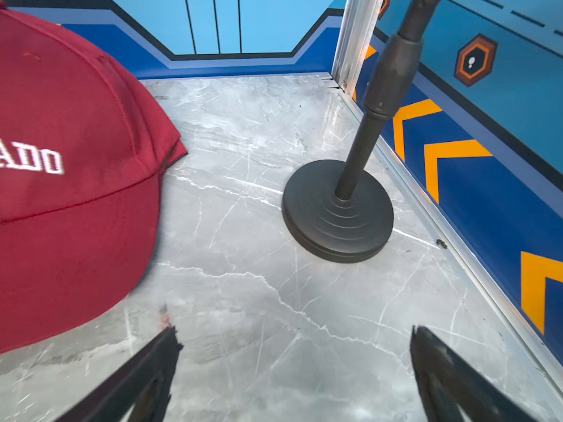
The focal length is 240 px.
Specify the displacement of the fingertips to the red cap near <73, 144>, resolved along the gripper's left-right, up-down and forward-back axes. I need it in centimetres.
Left 15.8 centimeters, then up 5.0 centimeters, then forward 10.4 centimeters
